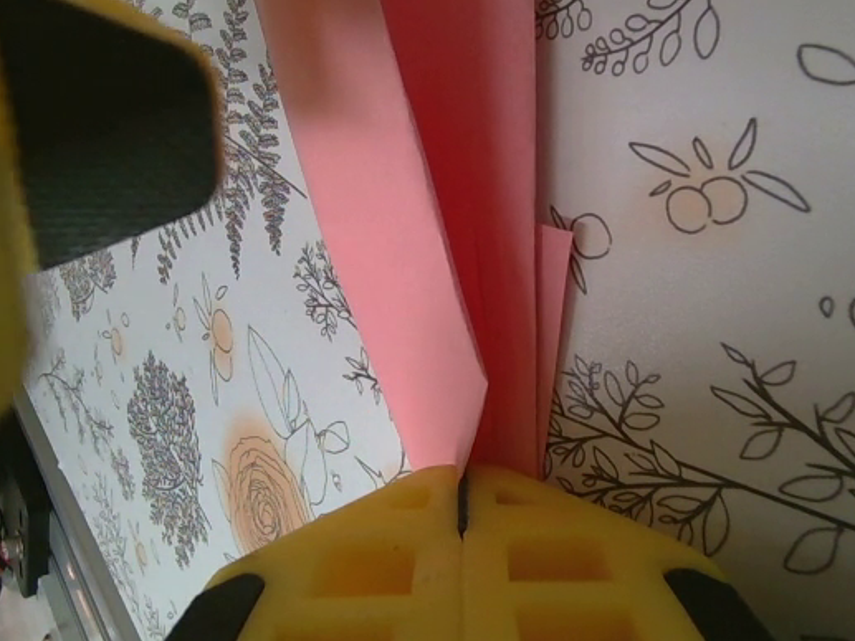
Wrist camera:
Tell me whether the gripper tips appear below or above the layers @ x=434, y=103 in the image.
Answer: The gripper tips appear below the layers @ x=434, y=103 in the image.
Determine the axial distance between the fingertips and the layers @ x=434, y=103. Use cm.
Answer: Looks like 1.8 centimetres.
